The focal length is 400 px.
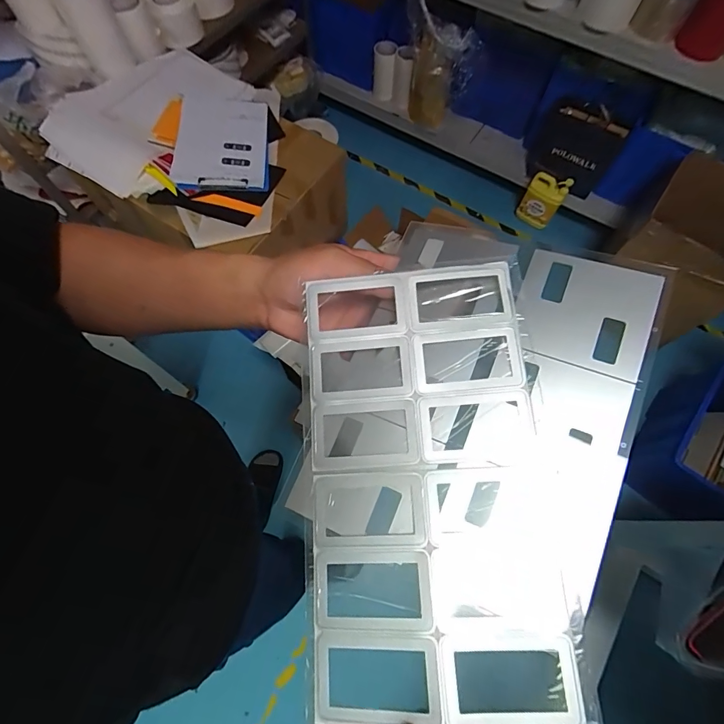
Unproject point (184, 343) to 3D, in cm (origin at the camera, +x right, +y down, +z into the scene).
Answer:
(-70.4, -7.4, 157.2)

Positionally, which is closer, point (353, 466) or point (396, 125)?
point (353, 466)

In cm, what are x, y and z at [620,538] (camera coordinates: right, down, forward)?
(71.7, 48.9, 109.7)

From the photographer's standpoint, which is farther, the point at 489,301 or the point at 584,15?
the point at 584,15

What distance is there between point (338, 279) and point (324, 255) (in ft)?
0.081

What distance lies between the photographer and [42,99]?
102.0cm

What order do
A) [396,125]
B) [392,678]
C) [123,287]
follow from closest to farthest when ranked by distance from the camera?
[392,678] < [123,287] < [396,125]

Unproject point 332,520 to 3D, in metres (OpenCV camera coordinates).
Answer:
(-0.017, 0.091, 0.228)

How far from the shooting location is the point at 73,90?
106.4 centimetres

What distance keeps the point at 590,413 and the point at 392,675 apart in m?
0.175

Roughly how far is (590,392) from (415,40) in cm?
183.2

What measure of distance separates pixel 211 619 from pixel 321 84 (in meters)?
2.204

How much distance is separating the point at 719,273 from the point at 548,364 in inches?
51.17

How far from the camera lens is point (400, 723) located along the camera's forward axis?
19.3 centimetres

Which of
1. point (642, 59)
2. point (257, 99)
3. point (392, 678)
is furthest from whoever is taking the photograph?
point (642, 59)

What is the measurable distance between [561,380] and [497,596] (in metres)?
0.122

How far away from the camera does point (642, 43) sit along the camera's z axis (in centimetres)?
118.7

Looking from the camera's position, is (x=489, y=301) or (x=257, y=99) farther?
(x=257, y=99)

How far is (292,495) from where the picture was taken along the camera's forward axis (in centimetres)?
23.6

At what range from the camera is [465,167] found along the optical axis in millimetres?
1819

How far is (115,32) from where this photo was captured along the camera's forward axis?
1063mm

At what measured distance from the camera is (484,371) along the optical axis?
237 millimetres

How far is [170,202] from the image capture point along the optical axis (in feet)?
3.122
